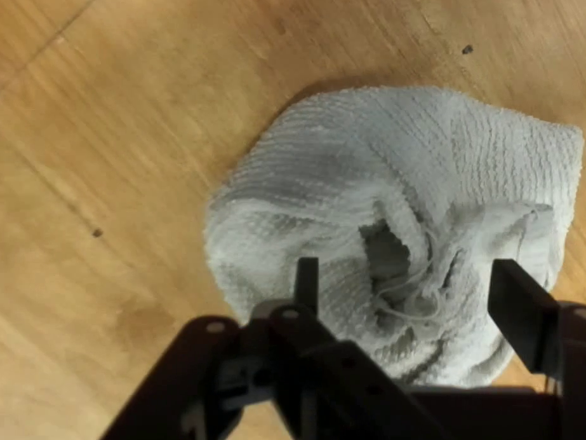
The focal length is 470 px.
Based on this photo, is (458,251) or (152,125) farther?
(152,125)

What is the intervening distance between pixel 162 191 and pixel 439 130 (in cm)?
15.5

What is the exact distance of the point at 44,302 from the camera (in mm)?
287

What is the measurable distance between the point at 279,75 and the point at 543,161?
140 mm

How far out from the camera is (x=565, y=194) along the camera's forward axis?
0.685ft

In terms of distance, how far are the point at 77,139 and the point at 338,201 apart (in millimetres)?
155

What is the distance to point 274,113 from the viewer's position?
25.8 centimetres

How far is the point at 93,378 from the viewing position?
29.9 cm

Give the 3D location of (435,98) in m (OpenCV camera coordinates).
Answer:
(0.067, -0.057, 0.216)

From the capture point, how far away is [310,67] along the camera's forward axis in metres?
0.252

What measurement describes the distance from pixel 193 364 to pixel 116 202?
19.2 centimetres

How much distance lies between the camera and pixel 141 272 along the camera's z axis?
0.925ft

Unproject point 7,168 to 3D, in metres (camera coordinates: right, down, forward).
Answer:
(-0.157, -0.028, 0.266)

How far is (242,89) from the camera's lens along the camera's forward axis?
0.255 metres

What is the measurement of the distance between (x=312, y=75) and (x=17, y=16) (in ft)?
0.501

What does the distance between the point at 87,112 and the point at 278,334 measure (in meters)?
0.199

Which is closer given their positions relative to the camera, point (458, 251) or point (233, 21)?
point (458, 251)

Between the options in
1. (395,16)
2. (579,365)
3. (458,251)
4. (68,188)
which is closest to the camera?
(579,365)

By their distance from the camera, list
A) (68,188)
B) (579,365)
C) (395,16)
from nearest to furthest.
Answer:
(579,365)
(395,16)
(68,188)

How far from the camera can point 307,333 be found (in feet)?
0.371

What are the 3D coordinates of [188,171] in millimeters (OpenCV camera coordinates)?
(-59, -27, 266)

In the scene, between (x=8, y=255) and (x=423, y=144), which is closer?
(x=423, y=144)

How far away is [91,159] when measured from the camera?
265 millimetres
